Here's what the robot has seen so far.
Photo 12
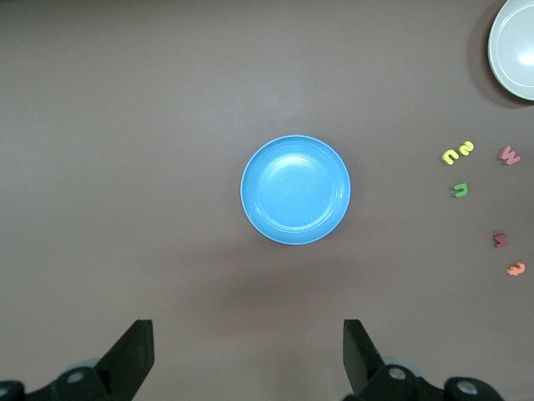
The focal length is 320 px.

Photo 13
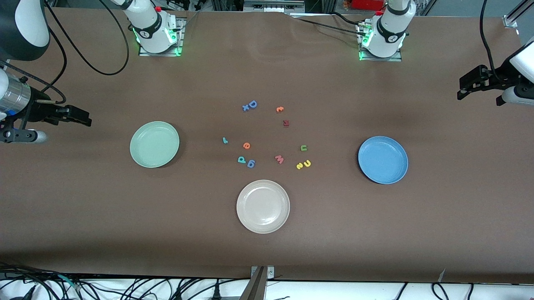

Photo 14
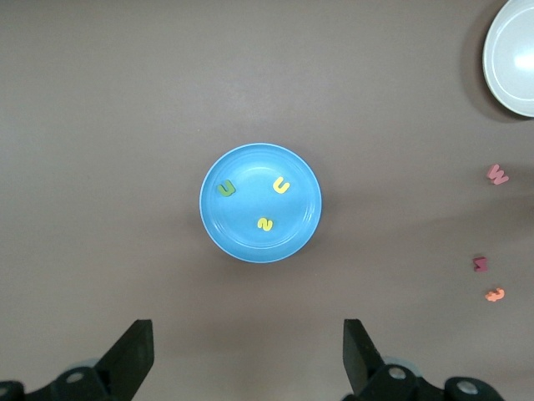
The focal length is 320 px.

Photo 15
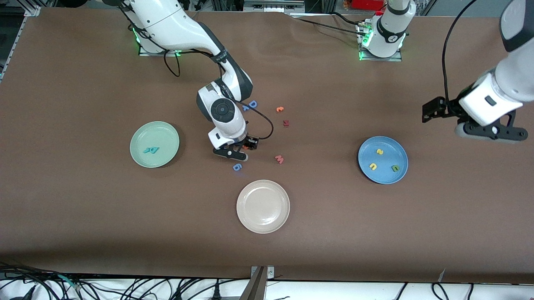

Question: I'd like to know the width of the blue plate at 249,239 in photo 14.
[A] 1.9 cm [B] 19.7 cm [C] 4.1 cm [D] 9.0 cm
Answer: [B]

